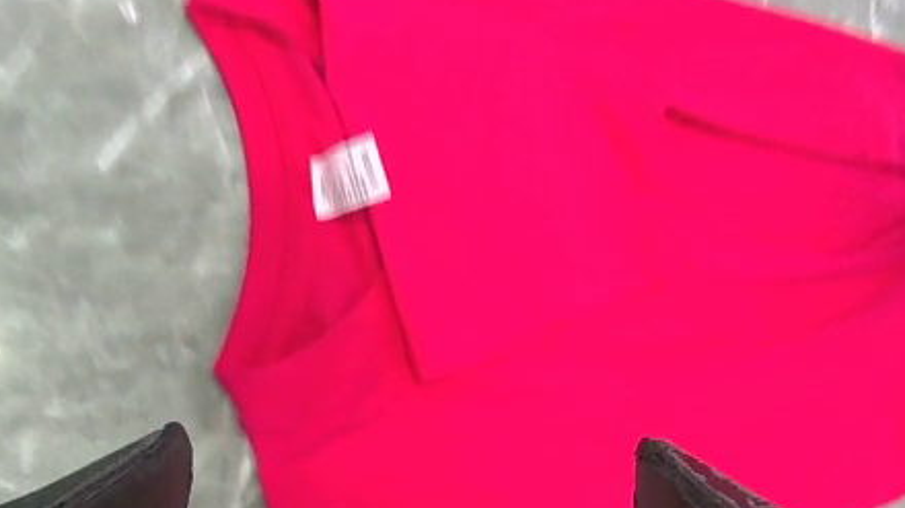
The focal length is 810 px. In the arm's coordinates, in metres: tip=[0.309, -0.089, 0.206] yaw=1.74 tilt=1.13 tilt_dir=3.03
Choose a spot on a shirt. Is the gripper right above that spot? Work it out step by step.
Shirt: at (609, 311)
Going straight down, the gripper lands at: (182, 473)
Error right in the image ≈ 0.209 m
Error up in the image ≈ 0.089 m
Image right, in the arm's axes = (cos(yaw), sin(yaw)) = (cos(1.74), sin(1.74)) = (-0.168, 0.986)
Image up, in the arm's axes = (-sin(yaw), cos(yaw)) = (-0.986, -0.168)
Move = error right × image right + error up × image up = 0.209 × (-0.168, 0.986) + 0.089 × (-0.986, -0.168) = (-0.123, 0.191) m
Target = tip + move = (0.309, -0.089) + (-0.123, 0.191) = (0.186, 0.102) m
Length of the move = √((-0.123)² + 0.191²) = 0.227 m
Lined up (within 0.02 m)? 0.227 ≥ 0.02, so no
